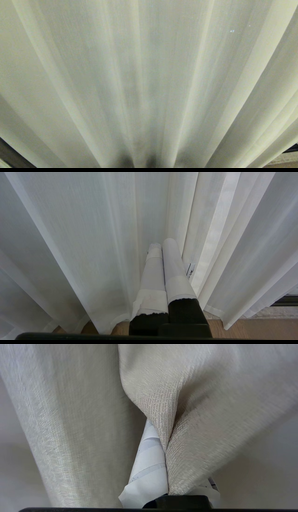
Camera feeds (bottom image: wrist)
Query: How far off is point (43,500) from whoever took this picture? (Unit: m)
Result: Point (43,500) sits about 0.540 m away.
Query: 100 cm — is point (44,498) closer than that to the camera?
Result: yes
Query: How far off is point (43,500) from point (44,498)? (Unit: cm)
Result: Looks like 0.7 cm.
